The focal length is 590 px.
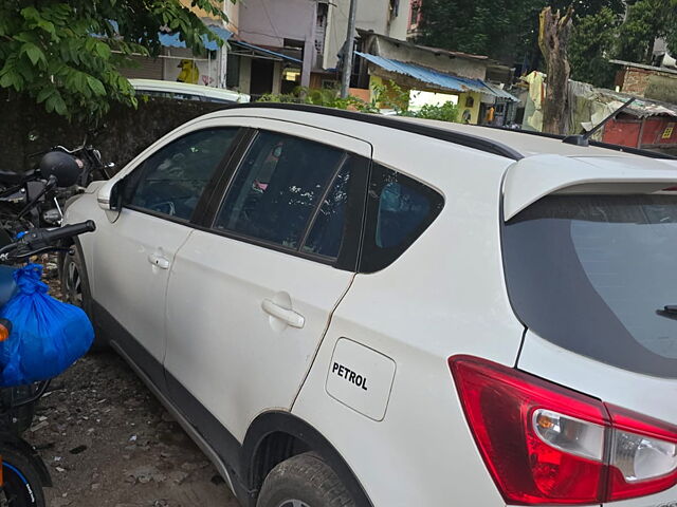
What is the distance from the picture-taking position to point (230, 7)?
18500mm

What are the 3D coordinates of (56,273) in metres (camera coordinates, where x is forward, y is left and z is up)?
(5.34, 2.57, -0.18)

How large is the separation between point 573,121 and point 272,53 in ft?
37.4

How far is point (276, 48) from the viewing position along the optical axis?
22.6 metres

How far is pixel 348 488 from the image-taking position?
66.0 inches

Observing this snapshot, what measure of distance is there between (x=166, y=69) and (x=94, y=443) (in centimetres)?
1521

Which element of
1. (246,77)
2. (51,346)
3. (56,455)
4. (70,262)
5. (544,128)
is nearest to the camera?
(51,346)

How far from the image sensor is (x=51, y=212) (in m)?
5.53

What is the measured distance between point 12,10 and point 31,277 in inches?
151

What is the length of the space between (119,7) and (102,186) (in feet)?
10.5

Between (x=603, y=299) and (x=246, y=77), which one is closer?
(x=603, y=299)

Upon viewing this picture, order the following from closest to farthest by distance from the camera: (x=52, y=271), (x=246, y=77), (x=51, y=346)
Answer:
(x=51, y=346)
(x=52, y=271)
(x=246, y=77)

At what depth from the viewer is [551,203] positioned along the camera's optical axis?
152cm

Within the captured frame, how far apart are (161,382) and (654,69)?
22.3 metres

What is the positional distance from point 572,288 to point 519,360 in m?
0.24

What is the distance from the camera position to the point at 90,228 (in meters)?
2.32

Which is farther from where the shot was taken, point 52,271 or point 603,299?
point 52,271

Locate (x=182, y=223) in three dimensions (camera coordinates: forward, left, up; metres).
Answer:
(2.76, 0.73, 0.14)

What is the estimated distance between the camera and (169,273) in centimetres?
268

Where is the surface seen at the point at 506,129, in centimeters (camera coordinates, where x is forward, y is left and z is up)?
(259, -74, 55)

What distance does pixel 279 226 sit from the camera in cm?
225

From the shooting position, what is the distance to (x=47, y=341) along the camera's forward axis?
6.71 ft

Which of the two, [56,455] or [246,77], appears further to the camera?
[246,77]
